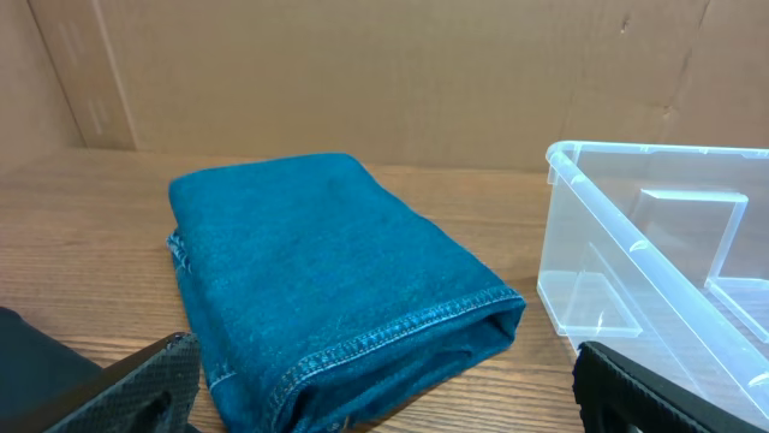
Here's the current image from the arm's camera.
Q: The container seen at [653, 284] closer than 10 inches to the fingertips? Reply YES or NO.
A: YES.
Q: I need the distance between the fingertips and the blue cloth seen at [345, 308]. [inches]
A: 6.1 inches.
